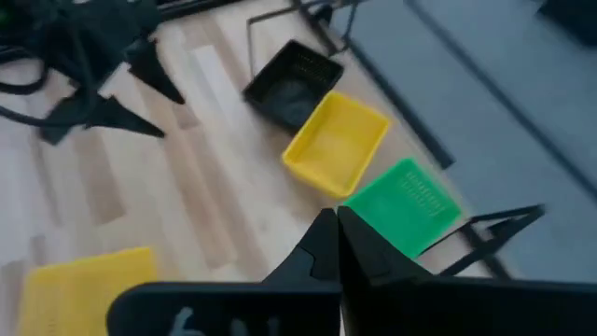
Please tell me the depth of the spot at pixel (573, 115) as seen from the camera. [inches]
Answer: 72.9 in.
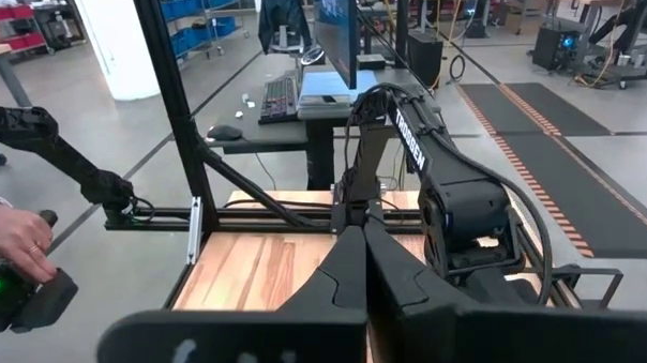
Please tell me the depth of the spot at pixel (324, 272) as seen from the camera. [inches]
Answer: 2.9 in.
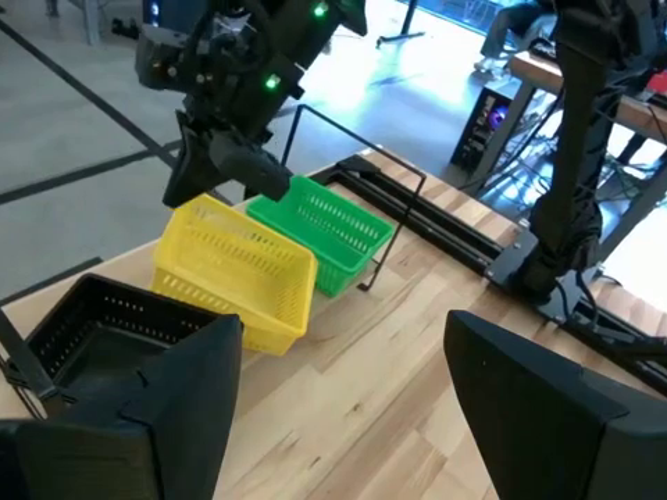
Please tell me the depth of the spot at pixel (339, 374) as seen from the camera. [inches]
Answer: 20.3 in.
